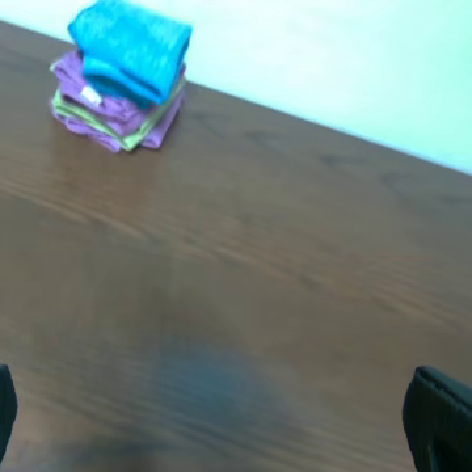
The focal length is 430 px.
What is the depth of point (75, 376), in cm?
31.0
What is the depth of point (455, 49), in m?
0.60
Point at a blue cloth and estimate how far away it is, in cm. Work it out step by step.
Location: (131, 41)
Opposite edges: (68, 31), (178, 71)
Size in pixels = sqrt((178 - 68)^2 + (71 - 31)^2) = 117 px
Actual size ≈ 12.1 cm
Depth = focal length * actual size / size in pixels = 430 * 12.1 / 117 = 44.5 cm
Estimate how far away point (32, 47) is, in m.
0.61
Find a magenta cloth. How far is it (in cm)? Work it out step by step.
Location: (119, 113)
Opposite edges: (55, 63), (140, 125)
Size in pixels = sqrt((140 - 55)^2 + (125 - 63)^2) = 105 px
Actual size ≈ 10.9 cm
Depth = focal length * actual size / size in pixels = 430 * 10.9 / 105 = 44.6 cm
